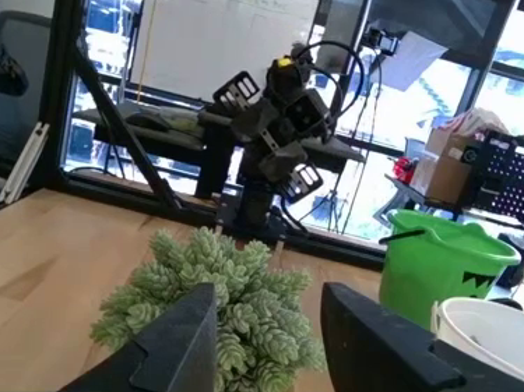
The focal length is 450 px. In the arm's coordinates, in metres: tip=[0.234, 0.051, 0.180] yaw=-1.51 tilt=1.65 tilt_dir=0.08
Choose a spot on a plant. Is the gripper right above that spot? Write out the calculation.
Plant: pixel (268, 346)
Where the gripper would land: below the picture
Offset right in the picture ≈ 0.036 m
Offset up in the picture ≈ 0.141 m
Picture right, in the arm's axes = (cos(yaw), sin(yaw)) = (cos(-1.51), sin(-1.51)) = (0.061, -0.998)
Picture up, in the arm's axes = (-sin(yaw), cos(yaw)) = (0.998, 0.061)
Move = offset right × picture right + offset up × picture up = 0.036 × (0.061, -0.998) + 0.141 × (0.998, 0.061) = (0.143, -0.027) m
New position = tip + move = (0.234, 0.051) + (0.143, -0.027) = (0.377, 0.024) m
Length of the move = √(0.143² + (-0.027)²) = 0.146 m
Lined up (within 0.02 m)? 0.146 ≥ 0.02, so no
